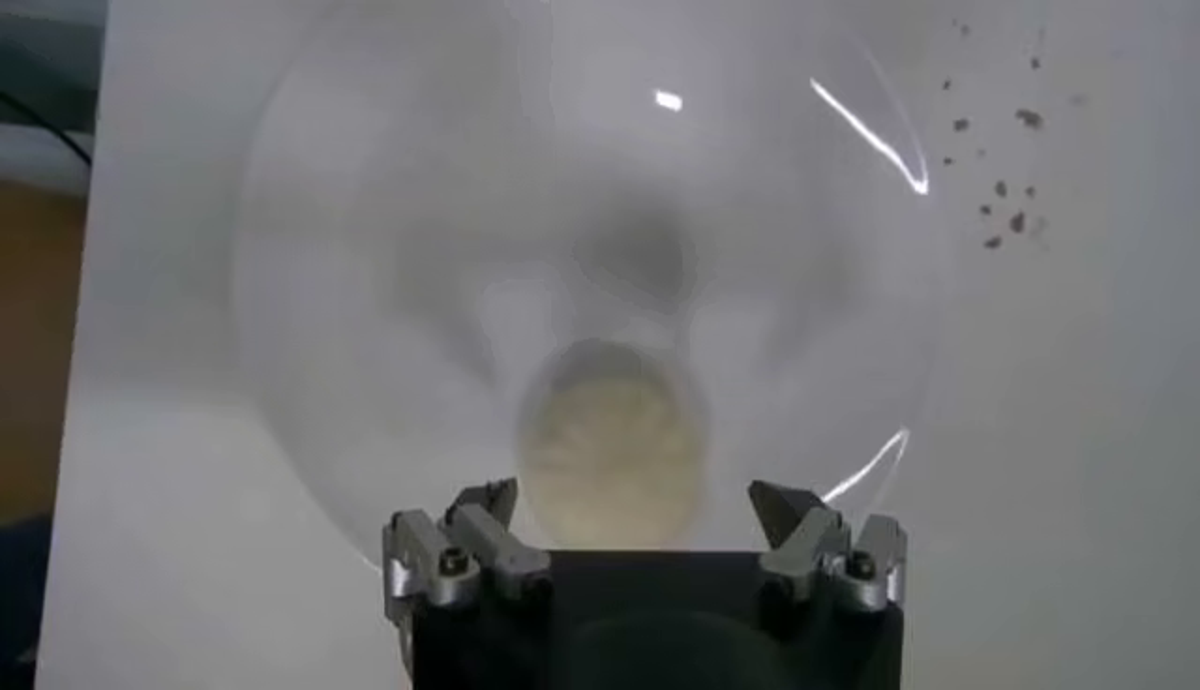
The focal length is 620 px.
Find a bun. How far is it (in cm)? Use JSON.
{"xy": [614, 439], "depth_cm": 29.1}
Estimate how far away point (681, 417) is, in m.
0.297
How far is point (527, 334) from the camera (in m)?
0.286
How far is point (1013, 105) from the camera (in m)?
0.327
